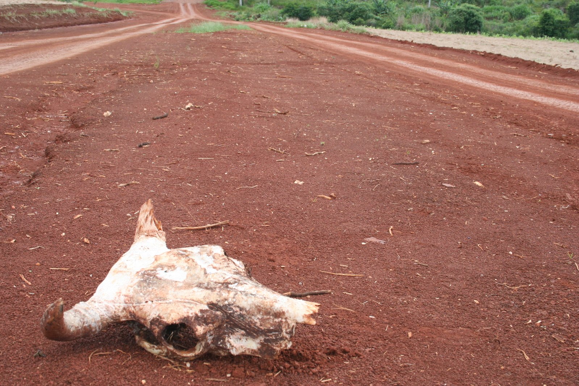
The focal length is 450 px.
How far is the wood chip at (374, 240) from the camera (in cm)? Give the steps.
Edges: (363, 238), (385, 242)
Physical size ≈ 22.4 cm
Size in the image = sqrt((385 - 363)^2 + (242 - 238)^2) = 22 px
Distance from the camera = focal length * physical size / size in the image = 450 * 22.4 / 22 = 458.2 cm
